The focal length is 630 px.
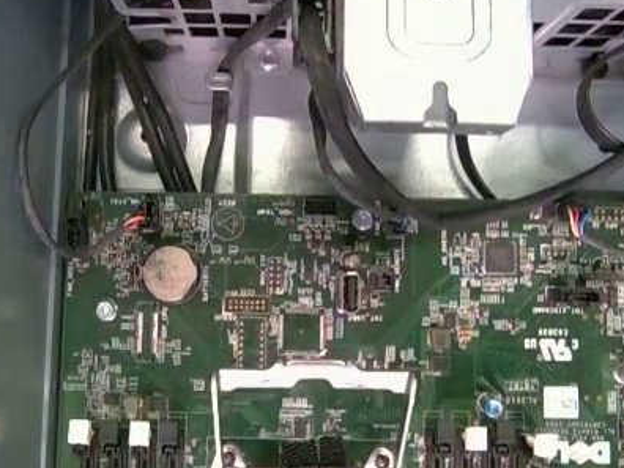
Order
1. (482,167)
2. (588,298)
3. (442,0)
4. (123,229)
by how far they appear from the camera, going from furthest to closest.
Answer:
(482,167), (588,298), (123,229), (442,0)

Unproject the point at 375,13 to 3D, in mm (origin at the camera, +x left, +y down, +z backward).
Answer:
(-16, -56, -157)

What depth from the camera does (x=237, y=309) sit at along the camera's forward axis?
232 mm

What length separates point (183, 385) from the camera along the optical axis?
0.23m

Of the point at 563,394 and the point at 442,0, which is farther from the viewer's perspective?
the point at 563,394

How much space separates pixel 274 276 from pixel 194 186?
0.05 m

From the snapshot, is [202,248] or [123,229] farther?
[202,248]

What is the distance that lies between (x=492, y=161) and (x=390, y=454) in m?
0.12

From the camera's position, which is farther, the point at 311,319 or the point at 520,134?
the point at 520,134

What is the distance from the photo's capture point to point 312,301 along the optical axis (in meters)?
0.23

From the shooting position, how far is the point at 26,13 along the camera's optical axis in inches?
7.59

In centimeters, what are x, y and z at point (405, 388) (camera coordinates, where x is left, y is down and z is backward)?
(-3.4, 5.6, -23.1)

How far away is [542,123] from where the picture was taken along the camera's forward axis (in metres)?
0.26

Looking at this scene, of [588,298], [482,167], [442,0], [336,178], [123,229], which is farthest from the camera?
[482,167]

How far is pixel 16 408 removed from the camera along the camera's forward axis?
0.20 metres

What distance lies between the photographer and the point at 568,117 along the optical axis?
0.846 ft

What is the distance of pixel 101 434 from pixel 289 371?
0.224 ft

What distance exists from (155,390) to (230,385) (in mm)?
28

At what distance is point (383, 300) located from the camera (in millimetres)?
236

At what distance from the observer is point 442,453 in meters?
0.23

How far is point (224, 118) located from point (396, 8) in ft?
0.36

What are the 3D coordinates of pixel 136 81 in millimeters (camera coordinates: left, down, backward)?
(69, -60, -239)
